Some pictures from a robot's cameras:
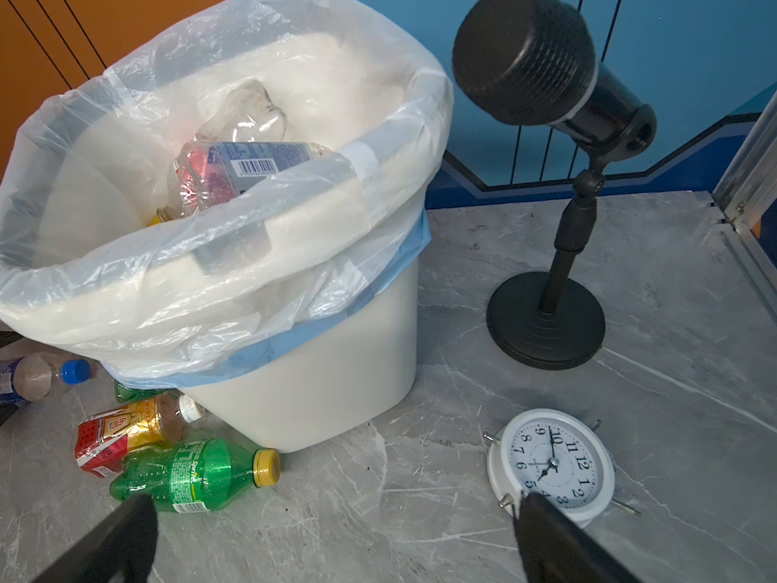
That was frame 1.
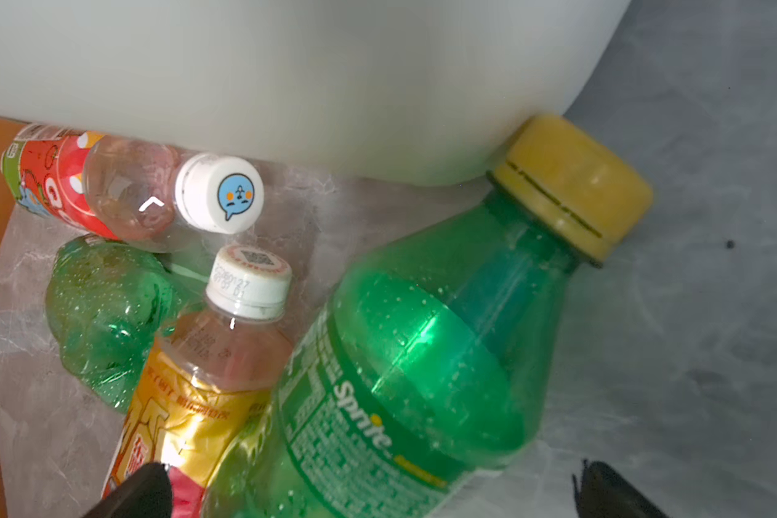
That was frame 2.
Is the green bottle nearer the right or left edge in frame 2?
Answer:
left
